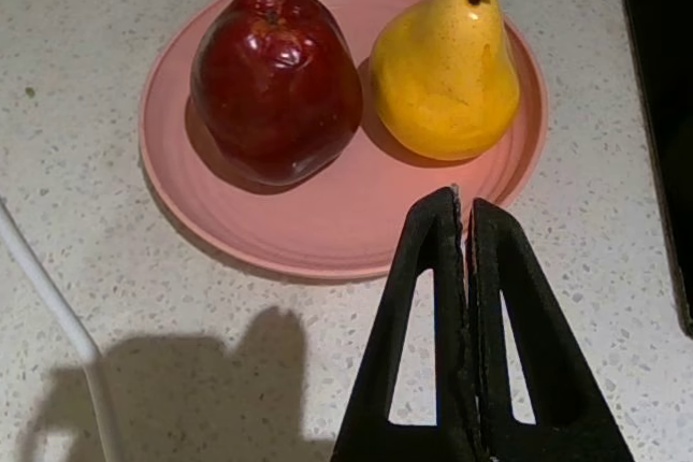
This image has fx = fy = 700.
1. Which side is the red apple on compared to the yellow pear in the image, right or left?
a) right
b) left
b
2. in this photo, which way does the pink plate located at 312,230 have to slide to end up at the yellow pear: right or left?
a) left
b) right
b
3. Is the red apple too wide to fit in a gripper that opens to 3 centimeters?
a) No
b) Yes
b
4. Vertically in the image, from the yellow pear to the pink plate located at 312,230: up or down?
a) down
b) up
a
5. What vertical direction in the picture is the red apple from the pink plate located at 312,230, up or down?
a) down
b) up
b
